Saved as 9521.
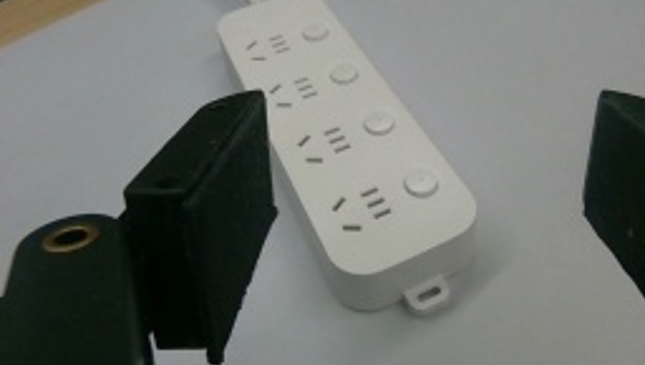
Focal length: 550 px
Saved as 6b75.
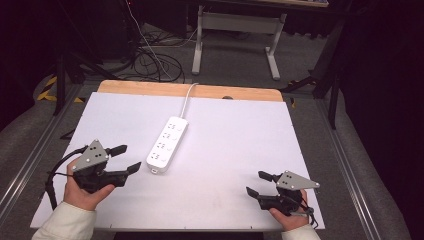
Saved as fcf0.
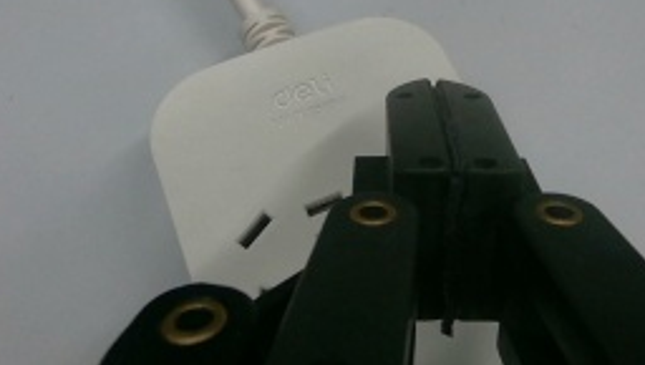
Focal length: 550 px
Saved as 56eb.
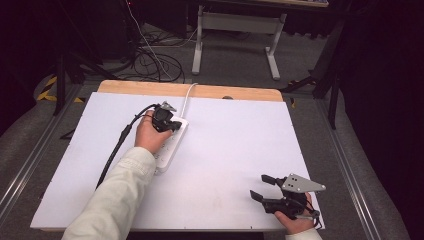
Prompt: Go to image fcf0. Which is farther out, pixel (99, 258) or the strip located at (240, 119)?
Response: pixel (99, 258)

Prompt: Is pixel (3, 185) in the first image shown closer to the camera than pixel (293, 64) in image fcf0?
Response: no

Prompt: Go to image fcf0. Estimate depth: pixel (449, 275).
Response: 8.4 centimetres

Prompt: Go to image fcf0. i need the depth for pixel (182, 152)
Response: 11.8 centimetres

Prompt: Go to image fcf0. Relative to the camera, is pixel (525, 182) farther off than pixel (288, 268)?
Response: no

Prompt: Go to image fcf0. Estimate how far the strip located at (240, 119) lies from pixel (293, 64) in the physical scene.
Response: 1.8 centimetres

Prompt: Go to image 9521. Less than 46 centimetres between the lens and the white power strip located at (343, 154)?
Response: yes

